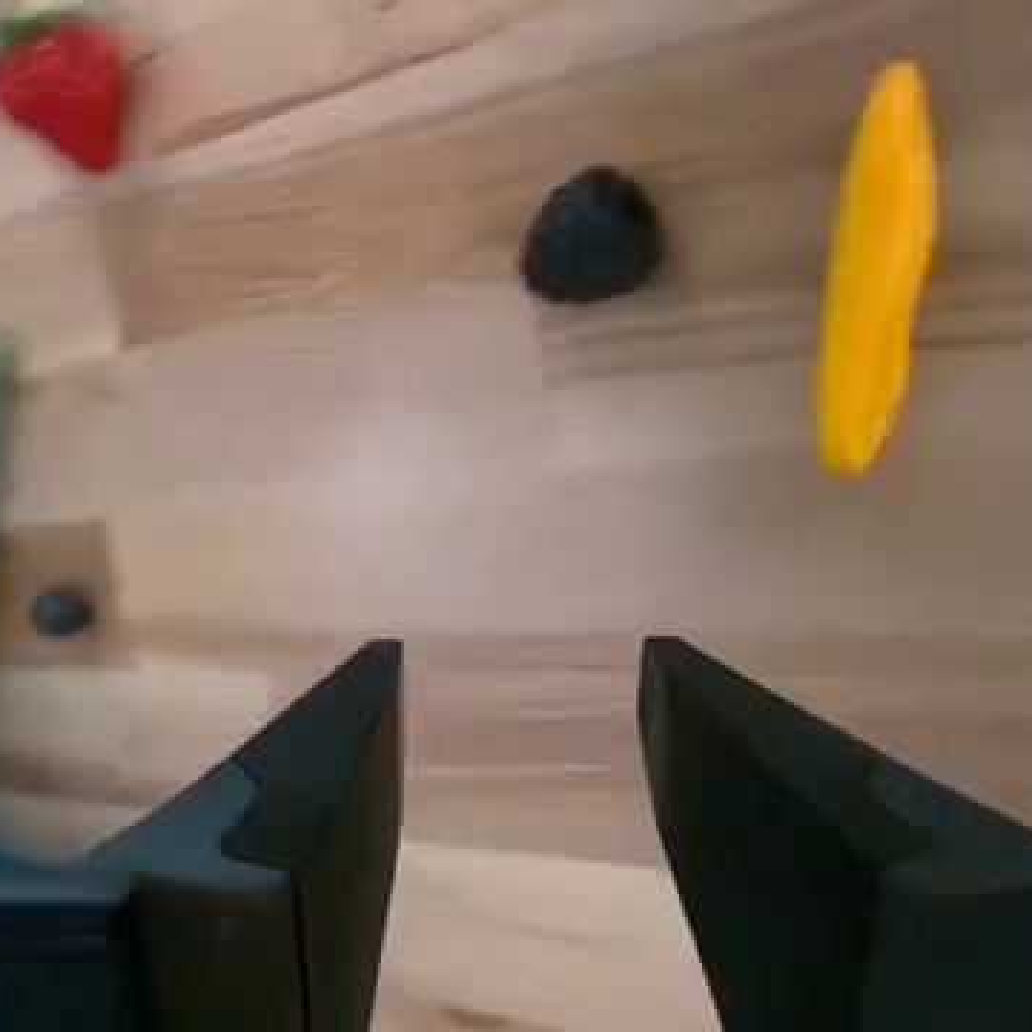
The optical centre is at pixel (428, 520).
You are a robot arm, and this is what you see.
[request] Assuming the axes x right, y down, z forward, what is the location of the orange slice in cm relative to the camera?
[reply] (7.0, -4.1, 15.1)
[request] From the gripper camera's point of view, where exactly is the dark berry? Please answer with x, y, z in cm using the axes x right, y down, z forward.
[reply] (2.6, -5.1, 16.7)
